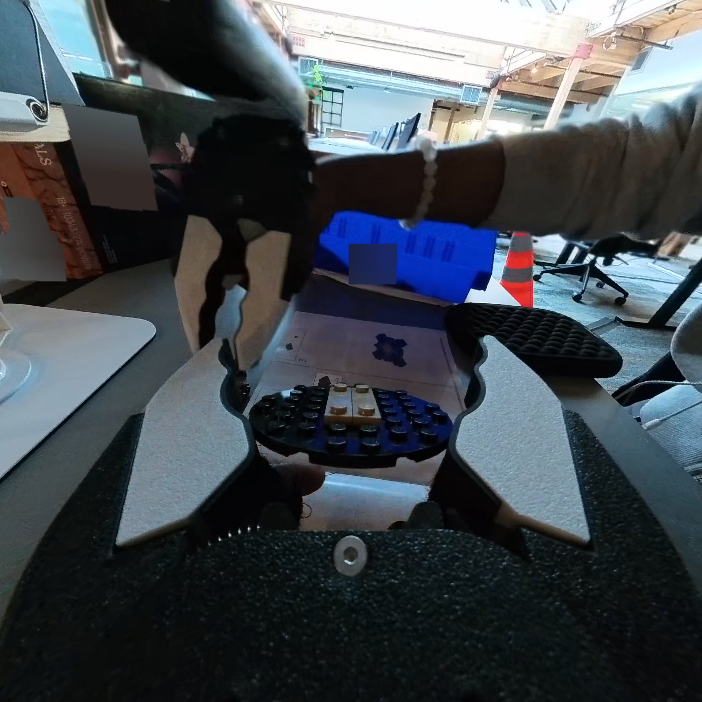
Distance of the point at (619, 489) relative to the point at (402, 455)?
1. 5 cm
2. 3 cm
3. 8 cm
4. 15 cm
1

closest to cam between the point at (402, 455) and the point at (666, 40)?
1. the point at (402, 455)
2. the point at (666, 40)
1

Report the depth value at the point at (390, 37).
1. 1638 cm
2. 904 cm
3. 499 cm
3

